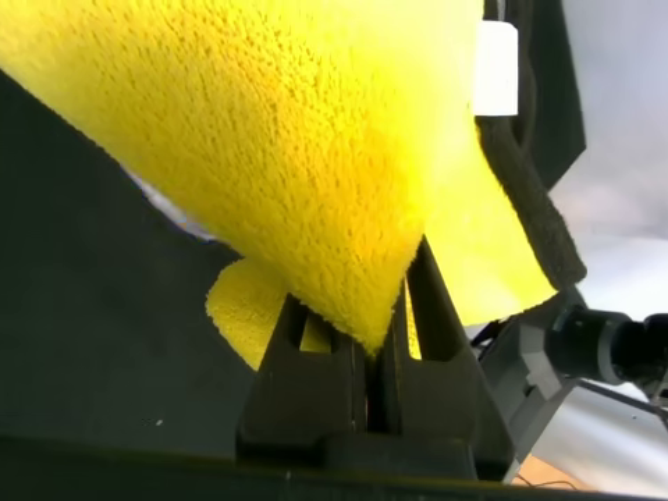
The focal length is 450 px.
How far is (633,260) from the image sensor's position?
71.9 cm

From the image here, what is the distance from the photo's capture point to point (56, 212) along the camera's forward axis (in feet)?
0.83

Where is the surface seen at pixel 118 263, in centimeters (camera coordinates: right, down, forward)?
(-13.7, 0.8, 27.9)

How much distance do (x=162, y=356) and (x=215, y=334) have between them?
40 mm

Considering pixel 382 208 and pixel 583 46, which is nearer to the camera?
pixel 382 208

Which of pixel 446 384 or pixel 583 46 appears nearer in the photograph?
pixel 446 384

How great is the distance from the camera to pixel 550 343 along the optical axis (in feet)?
1.80

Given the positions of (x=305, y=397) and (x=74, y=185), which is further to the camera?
(x=74, y=185)

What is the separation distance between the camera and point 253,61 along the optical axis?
8.3cm

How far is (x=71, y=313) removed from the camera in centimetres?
26.4

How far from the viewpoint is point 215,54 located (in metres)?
0.08

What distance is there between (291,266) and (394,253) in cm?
2.2

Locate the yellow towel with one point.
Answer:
(291, 153)

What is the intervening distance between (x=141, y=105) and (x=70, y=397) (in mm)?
251

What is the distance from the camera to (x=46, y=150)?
9.79 inches

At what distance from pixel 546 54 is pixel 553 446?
91.1cm

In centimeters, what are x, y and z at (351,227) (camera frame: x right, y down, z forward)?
(0.3, -0.5, 9.1)

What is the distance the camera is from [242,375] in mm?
340
